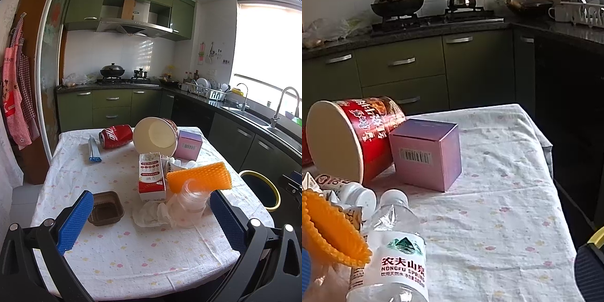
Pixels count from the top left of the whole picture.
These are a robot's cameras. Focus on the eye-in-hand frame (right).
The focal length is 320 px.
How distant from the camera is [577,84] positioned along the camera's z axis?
1146 mm

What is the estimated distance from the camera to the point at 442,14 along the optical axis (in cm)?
203.0

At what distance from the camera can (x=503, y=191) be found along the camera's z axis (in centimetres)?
41.1

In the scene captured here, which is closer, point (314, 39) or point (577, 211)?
point (577, 211)

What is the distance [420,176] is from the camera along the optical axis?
1.400 feet

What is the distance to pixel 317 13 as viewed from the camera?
1872 millimetres

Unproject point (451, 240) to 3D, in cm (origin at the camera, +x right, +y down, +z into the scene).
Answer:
(-0.1, 9.7, 33.9)

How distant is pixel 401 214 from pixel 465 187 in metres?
0.13

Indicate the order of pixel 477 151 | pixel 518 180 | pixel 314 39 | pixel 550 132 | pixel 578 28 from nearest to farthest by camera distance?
pixel 518 180
pixel 477 151
pixel 578 28
pixel 550 132
pixel 314 39

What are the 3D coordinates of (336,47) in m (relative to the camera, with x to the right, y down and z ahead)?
(-0.608, -0.548, 1.548)

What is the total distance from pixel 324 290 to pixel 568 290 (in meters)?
0.24

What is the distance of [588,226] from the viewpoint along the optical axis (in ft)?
4.06

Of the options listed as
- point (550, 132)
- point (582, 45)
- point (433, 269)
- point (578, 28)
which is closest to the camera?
point (433, 269)

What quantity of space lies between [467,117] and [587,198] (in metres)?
0.86

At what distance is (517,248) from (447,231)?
0.270 ft

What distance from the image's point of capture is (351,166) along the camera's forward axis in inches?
15.51

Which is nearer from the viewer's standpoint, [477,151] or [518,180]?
[518,180]

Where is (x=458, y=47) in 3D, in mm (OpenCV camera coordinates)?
(29, -558, 1660)

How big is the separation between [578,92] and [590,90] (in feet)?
0.28

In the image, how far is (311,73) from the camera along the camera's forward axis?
1.57 meters

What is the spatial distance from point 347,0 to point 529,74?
4.204ft

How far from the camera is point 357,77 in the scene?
1.63 metres

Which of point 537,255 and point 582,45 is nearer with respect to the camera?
point 537,255
